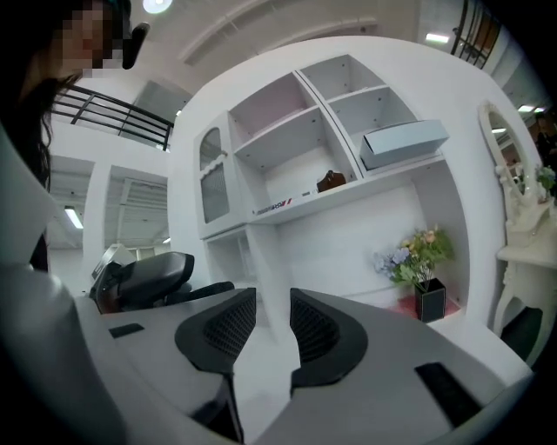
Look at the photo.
Query: How much greater is the camera distance to the surface at (172, 221) than to the surface at (274, 141) in centimetres? Roughly is fine.
Result: 79cm
Query: Check which of the surface at (200, 142) and the surface at (162, 216) is farther from the camera.
Result: the surface at (162, 216)
Query: Find the depth of the surface at (332, 166). (in centimetres) Roughly is fine.
Result: 58cm
